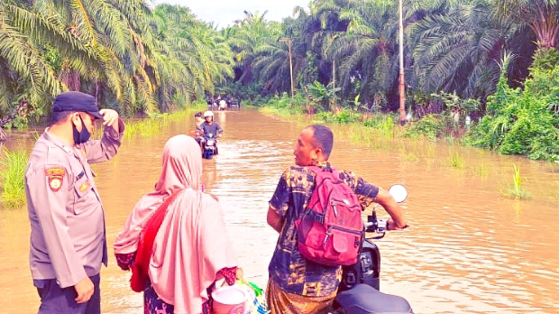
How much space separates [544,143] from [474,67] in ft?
23.4

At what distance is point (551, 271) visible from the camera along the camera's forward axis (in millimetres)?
6203

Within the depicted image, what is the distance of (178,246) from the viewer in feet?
9.16

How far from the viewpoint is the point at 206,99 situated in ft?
238

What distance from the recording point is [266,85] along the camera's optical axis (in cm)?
6003

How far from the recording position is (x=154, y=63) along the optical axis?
3124cm

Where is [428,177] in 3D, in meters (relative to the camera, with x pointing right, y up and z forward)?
(2.77, -0.38, 12.30)

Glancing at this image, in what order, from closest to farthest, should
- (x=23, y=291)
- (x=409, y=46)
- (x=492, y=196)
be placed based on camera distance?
(x=23, y=291), (x=492, y=196), (x=409, y=46)

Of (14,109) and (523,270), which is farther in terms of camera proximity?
(14,109)

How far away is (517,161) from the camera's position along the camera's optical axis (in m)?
14.9

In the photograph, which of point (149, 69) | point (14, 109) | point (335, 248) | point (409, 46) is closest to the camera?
point (335, 248)

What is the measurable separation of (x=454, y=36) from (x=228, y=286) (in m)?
21.6

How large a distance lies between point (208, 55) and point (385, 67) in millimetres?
29230

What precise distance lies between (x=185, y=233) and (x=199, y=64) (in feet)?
161

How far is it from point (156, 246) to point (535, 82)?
53.0 ft

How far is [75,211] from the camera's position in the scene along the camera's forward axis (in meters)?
3.15

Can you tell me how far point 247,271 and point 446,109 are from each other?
18734 millimetres

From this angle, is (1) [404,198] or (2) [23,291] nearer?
(1) [404,198]

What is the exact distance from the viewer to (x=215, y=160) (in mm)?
15958

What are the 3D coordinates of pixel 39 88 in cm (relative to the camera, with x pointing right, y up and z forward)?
(-627, 178, 1709)

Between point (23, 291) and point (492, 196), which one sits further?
point (492, 196)

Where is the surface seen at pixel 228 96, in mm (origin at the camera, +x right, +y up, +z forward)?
(-5538, 6590, 71479)

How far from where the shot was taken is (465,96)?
2296cm
